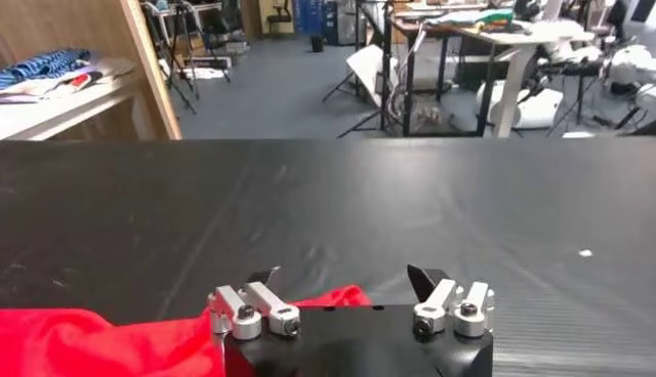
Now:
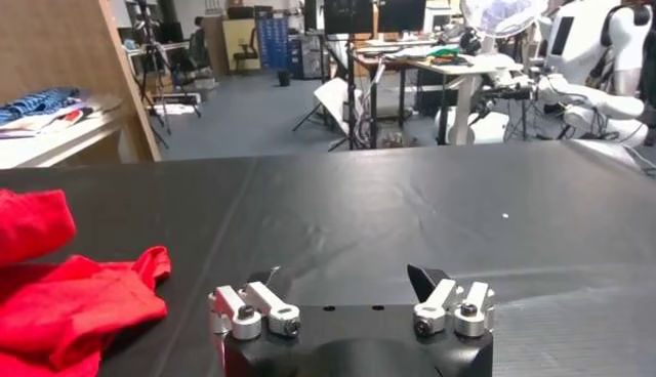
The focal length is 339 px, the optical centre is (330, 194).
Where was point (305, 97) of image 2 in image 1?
[338, 65]
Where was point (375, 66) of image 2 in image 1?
[415, 32]
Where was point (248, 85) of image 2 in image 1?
[280, 50]
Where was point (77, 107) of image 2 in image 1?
[85, 70]
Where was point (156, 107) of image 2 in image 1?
[186, 70]
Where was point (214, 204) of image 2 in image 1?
[203, 202]
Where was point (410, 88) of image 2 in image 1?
[451, 58]
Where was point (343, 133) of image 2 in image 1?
[375, 106]
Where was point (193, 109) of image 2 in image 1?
[222, 73]
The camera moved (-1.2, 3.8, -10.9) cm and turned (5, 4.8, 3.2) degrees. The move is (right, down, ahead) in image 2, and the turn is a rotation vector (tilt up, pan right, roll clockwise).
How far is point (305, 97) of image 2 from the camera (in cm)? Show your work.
In image 1: (338, 65)
Lens distortion: small
With the camera's turn undone = (338, 65) rotated by (-5, -4.8, -3.2) degrees = (304, 98)
Disparity in x = 304 - 305 = -1 px, too small to triangulate
Estimated depth ≈ 477.4 cm
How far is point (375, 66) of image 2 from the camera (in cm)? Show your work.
In image 1: (415, 32)
Lens distortion: small
With the camera's turn undone = (415, 32) rotated by (-5, -4.8, -3.2) degrees = (375, 66)
Disparity in x = 375 - 375 = 0 px, too small to triangulate
Estimated depth ≈ 210.2 cm
